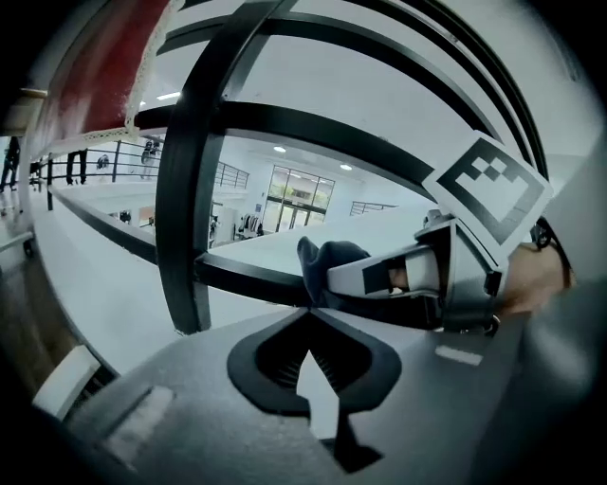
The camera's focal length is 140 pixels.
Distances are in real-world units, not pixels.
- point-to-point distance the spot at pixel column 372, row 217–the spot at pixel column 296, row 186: 6.04 m
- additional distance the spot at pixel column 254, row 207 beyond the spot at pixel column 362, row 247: 5.23 m
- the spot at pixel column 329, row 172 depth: 6.85 m
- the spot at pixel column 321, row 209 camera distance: 7.37 m
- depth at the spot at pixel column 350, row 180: 6.91 m
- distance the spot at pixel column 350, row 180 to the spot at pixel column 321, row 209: 2.17 m
